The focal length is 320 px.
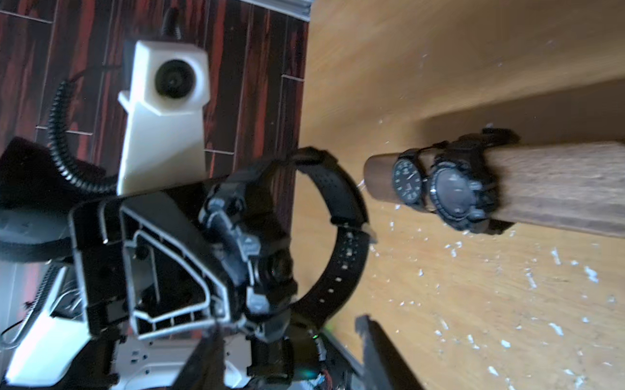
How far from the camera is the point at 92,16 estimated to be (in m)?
0.681

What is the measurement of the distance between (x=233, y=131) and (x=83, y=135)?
356mm

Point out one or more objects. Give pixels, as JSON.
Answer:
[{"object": "watch", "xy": [266, 265]}]

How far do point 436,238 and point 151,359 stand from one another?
405mm

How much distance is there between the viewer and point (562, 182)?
19.8 cm

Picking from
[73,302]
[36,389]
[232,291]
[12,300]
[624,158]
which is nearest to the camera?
[232,291]

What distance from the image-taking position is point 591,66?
260mm

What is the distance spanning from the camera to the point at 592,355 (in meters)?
0.260

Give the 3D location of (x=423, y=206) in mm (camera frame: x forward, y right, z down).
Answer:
(306, 99, 8)

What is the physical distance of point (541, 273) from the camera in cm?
29.1

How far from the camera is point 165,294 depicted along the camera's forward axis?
14.6 cm

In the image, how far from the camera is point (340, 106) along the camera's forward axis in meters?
0.633

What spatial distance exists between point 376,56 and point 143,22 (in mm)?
595

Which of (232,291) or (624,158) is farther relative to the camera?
(624,158)

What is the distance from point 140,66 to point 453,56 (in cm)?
35.7

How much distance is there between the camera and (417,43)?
1.447 feet

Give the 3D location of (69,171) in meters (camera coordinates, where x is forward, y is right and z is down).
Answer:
(0.186, -0.151, -0.014)

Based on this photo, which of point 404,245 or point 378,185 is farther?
point 404,245
